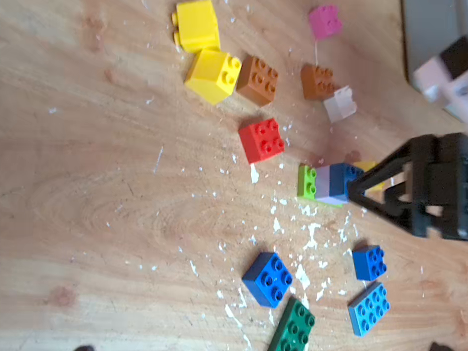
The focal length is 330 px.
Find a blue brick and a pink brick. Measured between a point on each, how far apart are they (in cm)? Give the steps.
Blue brick: pixel (269, 278), depth: about 28.3 cm
Pink brick: pixel (324, 22), depth: about 39.6 cm
Gap across the image: about 26.1 cm
Depth gap = 39.6 - 28.3 = 11.3 cm
Total distance = sqrt(gap across the image^2 + depth gap^2) = sqrt(26.1^2 + 11.3^2) = 28.4 cm
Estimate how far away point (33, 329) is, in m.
0.191
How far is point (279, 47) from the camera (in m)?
0.364
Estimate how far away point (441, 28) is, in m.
0.512
